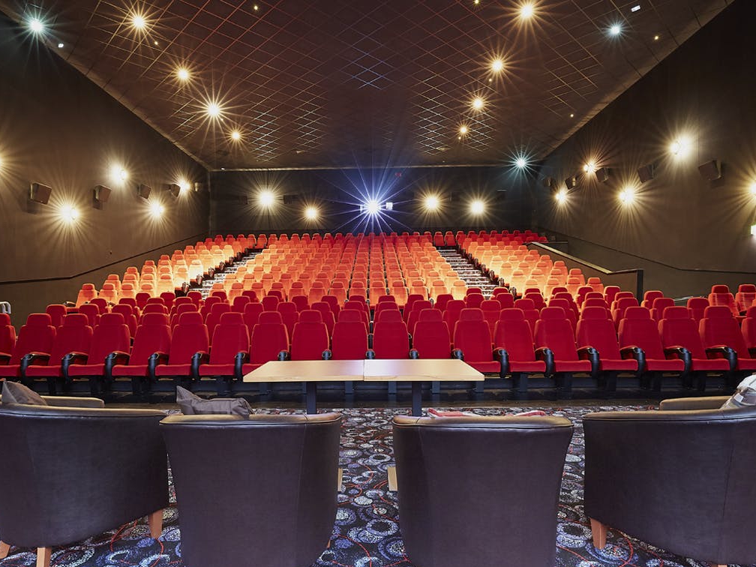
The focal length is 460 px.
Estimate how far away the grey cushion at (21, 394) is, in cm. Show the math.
Edge pixels: (0, 397), (46, 402)
Physical span ~ 15.9 cm
Span in pixels = sqrt((46 - 0)**2 + (402 - 397)**2) = 46 px
Depth = focal length * physical span / span in pixels = 460 * 15.9 / 46 = 159.0 cm
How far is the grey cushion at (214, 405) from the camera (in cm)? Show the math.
Edge pixels: (176, 399), (252, 413)
Physical span ~ 25.1 cm
Span in pixels = sqrt((252 - 176)**2 + (413 - 399)**2) = 77 px
Depth = focal length * physical span / span in pixels = 460 * 25.1 / 77 = 149.9 cm
